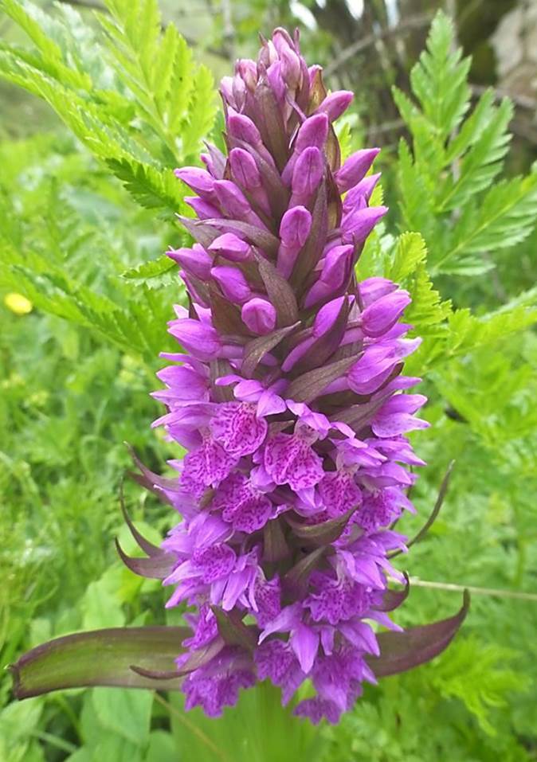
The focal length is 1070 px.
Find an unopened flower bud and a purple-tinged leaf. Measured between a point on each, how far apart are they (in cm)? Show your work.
Unopened flower bud: pixel (354, 168), depth ≈ 17.6 cm
Purple-tinged leaf: pixel (99, 660), depth ≈ 19.5 cm
Gap in the image plane ≈ 9.7 cm
Depth gap = 19.5 - 17.6 = 1.9 cm
Distance = √(gap in the image plane² + depth gap²) = √(9.7² + 1.9²) = 9.9 cm
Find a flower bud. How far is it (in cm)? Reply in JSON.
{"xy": [292, 237], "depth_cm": 16.9}
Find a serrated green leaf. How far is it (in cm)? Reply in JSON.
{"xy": [149, 269], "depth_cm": 18.5}
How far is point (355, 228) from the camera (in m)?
0.174
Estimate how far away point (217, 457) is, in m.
0.173
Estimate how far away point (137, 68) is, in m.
0.202
